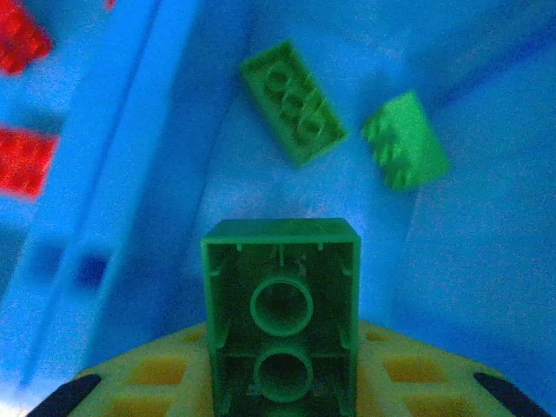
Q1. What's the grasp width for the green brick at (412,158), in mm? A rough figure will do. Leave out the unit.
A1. 34

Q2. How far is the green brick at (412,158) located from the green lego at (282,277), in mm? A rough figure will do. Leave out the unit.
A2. 133

